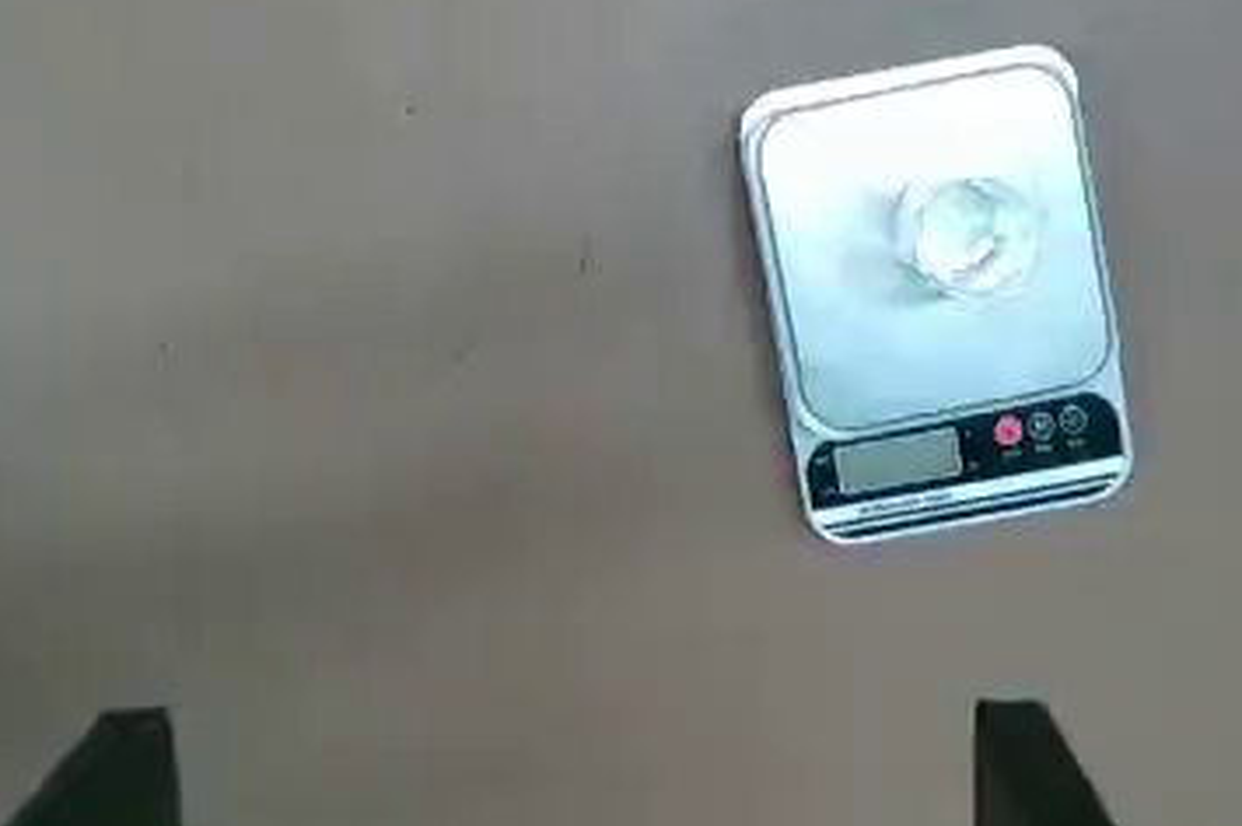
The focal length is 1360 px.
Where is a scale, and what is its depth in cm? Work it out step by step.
Position in the image: (925, 215)
Edge pixels: (900, 71), (980, 519)
Apparent size = √((980 − 900)² + (519 − 71)²) = 455 px
Actual size ≈ 20.0 cm
Distance from the camera = focal length × actual size ÷ apparent size = 1360 × 20.0 ÷ 455 = 59.8 cm
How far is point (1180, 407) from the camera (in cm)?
61.3
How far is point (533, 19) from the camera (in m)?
0.599
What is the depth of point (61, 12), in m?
0.598
